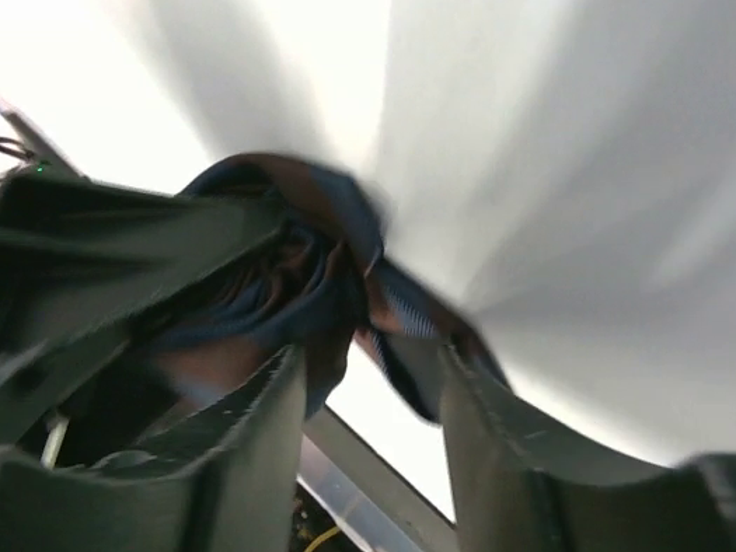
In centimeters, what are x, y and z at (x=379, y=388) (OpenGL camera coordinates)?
(0.5, -5.3, -25.5)

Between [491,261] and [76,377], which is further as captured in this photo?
[76,377]

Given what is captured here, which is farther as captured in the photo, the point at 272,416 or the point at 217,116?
the point at 217,116

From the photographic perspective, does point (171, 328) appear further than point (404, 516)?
No

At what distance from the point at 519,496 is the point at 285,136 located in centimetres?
12.7

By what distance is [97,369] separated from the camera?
0.502 feet

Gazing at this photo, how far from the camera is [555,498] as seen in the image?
0.054m

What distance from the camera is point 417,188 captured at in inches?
5.13

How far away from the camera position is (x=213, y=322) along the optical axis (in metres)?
0.152

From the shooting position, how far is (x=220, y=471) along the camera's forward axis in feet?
0.233

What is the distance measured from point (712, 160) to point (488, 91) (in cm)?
3.8

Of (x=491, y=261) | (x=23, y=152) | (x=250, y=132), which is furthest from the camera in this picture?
(x=23, y=152)

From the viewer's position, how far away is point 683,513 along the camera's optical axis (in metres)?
0.037

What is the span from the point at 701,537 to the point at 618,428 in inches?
4.07

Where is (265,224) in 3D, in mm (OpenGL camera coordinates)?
(-30, 15, -161)

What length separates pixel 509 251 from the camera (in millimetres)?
119

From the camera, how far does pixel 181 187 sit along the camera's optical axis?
0.964 feet

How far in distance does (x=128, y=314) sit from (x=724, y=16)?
0.457 ft

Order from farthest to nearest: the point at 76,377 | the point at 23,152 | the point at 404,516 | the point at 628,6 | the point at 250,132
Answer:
the point at 23,152 > the point at 404,516 > the point at 250,132 > the point at 76,377 > the point at 628,6

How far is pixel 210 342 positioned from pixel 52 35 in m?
0.237

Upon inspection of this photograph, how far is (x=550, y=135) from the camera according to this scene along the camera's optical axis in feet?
0.299

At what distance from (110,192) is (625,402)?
159mm

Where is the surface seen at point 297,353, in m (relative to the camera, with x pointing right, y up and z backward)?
(-0.018, -0.020, -0.138)
